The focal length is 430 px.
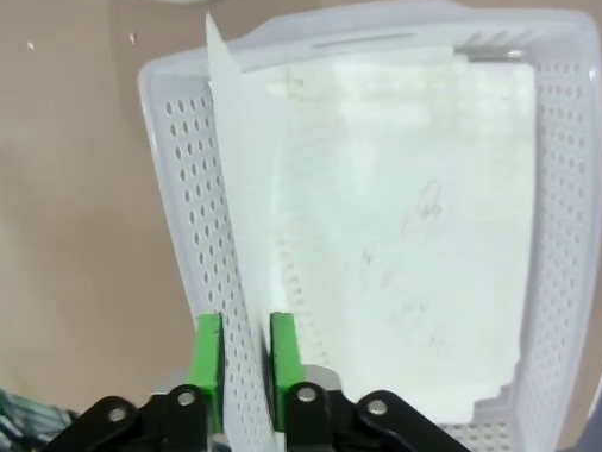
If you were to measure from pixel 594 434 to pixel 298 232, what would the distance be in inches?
66.53

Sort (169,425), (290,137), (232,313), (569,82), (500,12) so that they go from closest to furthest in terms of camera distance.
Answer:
(169,425) < (500,12) < (569,82) < (290,137) < (232,313)

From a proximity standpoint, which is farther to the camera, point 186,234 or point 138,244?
point 138,244

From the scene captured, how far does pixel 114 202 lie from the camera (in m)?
0.305

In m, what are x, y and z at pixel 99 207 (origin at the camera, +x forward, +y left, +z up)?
(0.310, 0.156, 0.015)

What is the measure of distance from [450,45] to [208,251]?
0.576ft

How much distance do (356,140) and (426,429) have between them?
0.184 metres

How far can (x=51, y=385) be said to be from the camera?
0.407 m

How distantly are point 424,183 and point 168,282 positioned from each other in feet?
0.652

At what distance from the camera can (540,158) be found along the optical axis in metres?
0.225

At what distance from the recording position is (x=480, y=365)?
0.278 m

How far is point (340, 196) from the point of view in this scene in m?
0.260

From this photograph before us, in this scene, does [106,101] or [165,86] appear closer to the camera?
[165,86]

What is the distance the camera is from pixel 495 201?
24.3 centimetres

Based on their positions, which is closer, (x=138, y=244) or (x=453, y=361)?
(x=453, y=361)

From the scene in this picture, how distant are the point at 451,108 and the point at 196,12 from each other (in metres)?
0.167

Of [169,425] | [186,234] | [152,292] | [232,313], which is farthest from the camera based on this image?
[152,292]

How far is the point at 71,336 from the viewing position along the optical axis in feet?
1.202

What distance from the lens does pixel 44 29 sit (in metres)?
0.271

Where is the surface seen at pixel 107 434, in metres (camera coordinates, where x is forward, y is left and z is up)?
(0.083, 0.044, -0.047)

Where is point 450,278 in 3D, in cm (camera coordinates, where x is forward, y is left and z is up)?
(26.5, -9.6, -3.3)

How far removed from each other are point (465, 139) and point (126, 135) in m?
0.224

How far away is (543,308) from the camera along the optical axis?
9.34 inches
